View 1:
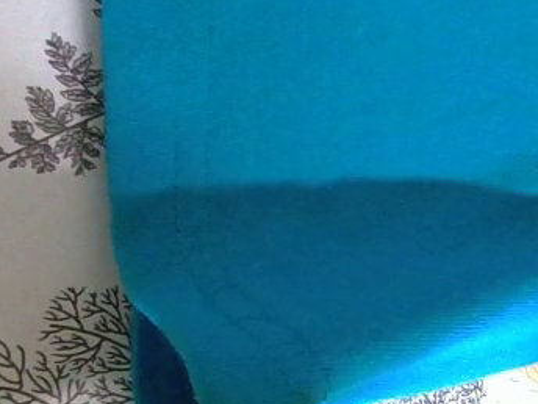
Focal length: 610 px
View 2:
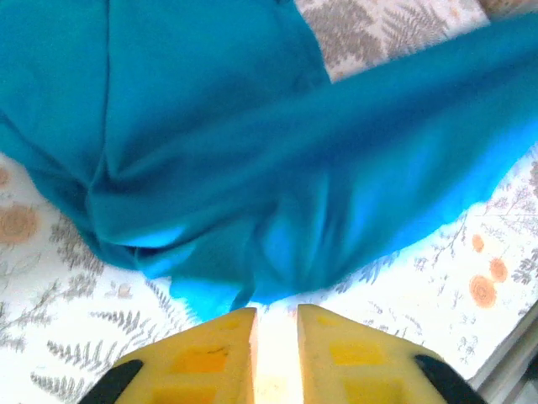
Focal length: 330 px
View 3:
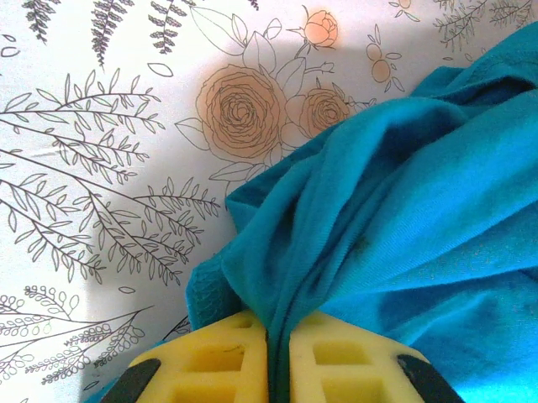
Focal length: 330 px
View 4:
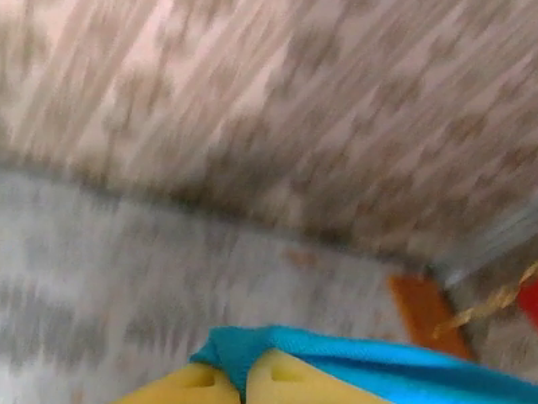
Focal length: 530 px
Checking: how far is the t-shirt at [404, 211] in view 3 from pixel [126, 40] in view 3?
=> 4.4 in
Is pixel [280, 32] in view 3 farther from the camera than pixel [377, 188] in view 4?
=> nope
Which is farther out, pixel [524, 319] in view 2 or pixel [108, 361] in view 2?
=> pixel [524, 319] in view 2
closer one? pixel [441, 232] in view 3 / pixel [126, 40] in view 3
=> pixel [441, 232] in view 3
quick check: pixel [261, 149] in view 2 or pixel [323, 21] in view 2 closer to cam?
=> pixel [261, 149] in view 2
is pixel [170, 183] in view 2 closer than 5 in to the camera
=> nope
